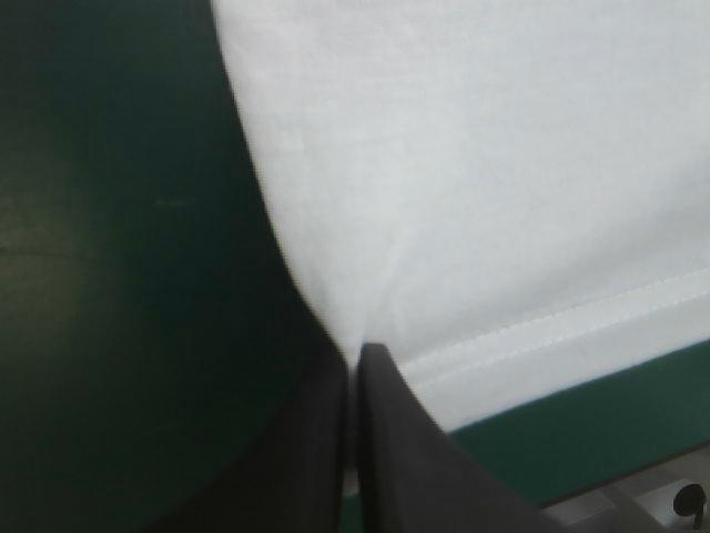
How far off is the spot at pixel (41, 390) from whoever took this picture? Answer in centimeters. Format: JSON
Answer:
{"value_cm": 14.6}
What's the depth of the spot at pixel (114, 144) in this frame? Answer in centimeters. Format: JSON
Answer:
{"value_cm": 13.6}
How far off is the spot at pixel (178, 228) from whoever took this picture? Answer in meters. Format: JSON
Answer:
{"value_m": 0.143}
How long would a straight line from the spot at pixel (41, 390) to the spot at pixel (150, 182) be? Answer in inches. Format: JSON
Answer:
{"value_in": 2.5}
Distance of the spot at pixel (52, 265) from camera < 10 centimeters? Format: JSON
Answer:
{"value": false}
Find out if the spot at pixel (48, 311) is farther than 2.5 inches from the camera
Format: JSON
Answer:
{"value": true}
